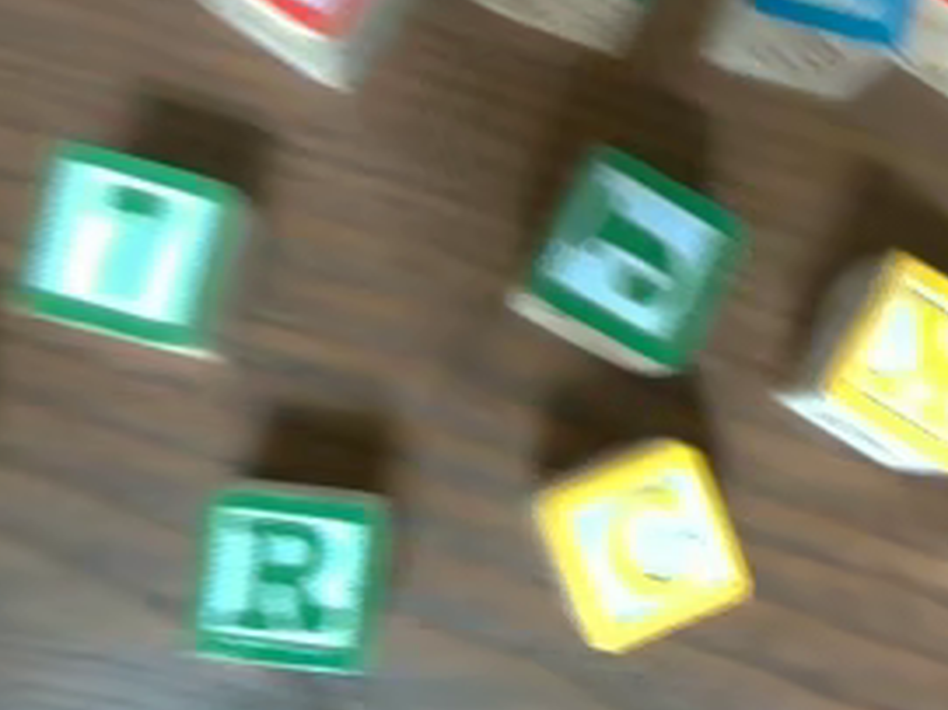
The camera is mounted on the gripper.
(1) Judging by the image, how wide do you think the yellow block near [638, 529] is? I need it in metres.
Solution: Just about 0.031 m.
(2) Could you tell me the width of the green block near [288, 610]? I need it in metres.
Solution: Around 0.030 m across.
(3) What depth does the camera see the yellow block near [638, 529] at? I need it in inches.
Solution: 7.9 in, roughly.
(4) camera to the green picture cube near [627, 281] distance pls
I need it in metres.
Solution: About 0.200 m from the camera.
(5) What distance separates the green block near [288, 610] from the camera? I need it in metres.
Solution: About 0.196 m from the camera.
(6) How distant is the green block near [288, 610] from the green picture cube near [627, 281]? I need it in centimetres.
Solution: About 8.2 cm.
